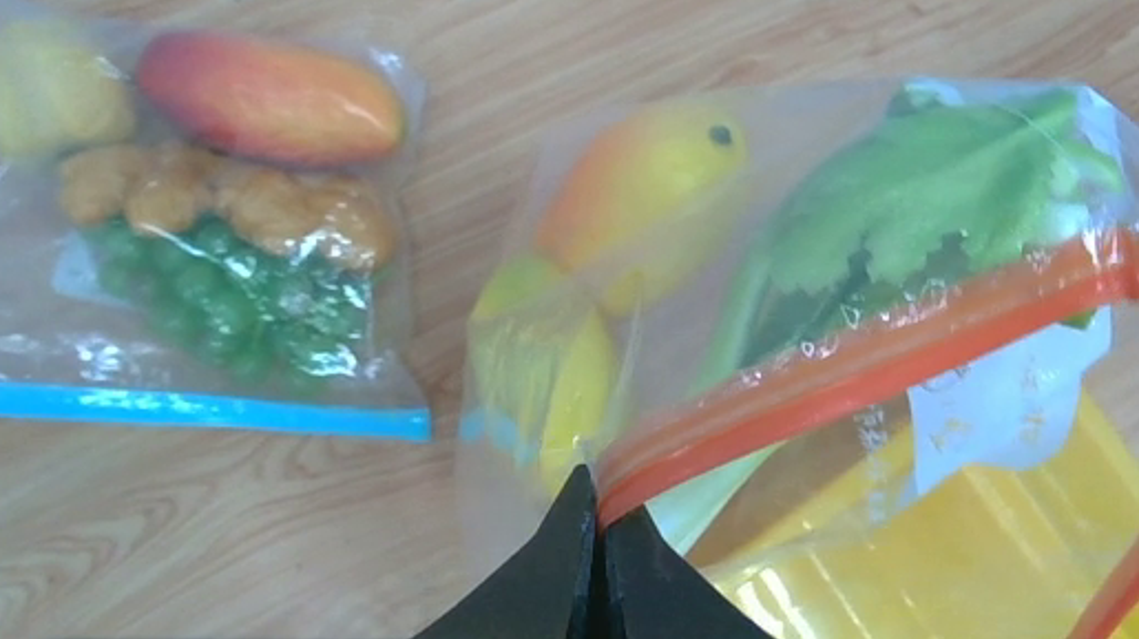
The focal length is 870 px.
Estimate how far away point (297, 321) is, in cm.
35.7
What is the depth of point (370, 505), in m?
0.386
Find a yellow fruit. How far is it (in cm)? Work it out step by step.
Location: (47, 98)
Edges: (32, 20), (63, 152)
Apparent size = sqrt((63 - 32)**2 + (152 - 20)**2) = 136 px
True size ~ 5.4 cm
Distance = focal length * true size / apparent size = 870 * 5.4 / 136 = 34.5 cm
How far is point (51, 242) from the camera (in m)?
0.343
